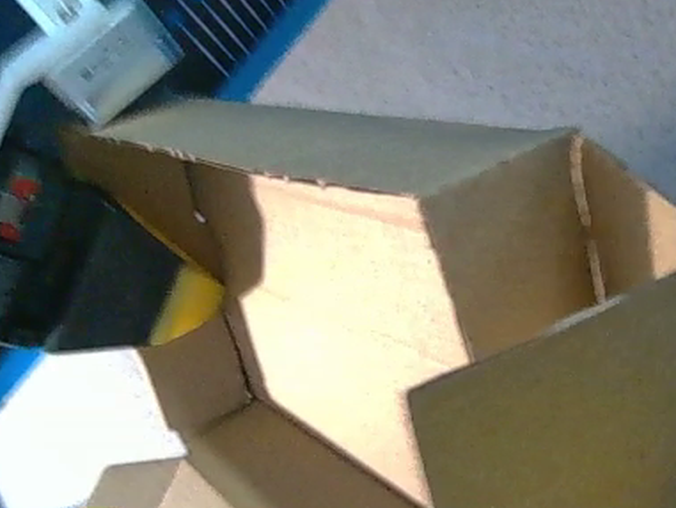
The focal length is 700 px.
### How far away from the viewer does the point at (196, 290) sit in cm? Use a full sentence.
From the lens, the point at (196, 290) is about 27.4 cm away.

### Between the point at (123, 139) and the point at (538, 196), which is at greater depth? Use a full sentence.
As for the point at (123, 139) and the point at (538, 196), the farther away is the point at (123, 139).

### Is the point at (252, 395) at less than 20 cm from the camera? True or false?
false

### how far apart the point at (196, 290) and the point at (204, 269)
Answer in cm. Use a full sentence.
The distance of the point at (196, 290) from the point at (204, 269) is about 1.8 cm.

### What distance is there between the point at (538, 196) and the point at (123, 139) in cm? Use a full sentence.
Going straight from the point at (538, 196) to the point at (123, 139) covers 14.1 cm.

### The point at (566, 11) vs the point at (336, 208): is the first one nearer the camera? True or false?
false

